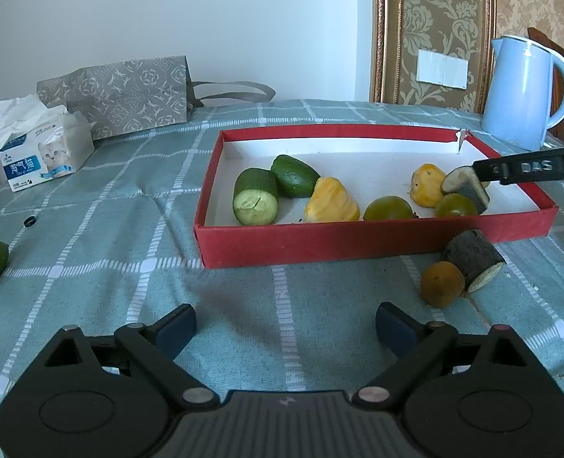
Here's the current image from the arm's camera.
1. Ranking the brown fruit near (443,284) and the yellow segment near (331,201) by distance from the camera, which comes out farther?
The yellow segment
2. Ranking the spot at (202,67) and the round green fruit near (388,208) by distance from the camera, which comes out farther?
The spot at (202,67)
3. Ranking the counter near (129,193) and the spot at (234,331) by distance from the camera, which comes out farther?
The counter near (129,193)
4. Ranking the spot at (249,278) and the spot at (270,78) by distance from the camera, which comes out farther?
The spot at (270,78)
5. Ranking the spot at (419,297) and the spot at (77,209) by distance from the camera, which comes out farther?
The spot at (77,209)
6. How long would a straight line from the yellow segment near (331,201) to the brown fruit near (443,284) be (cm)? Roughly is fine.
Roughly 9 cm
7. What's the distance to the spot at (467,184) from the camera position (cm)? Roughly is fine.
Roughly 21 cm
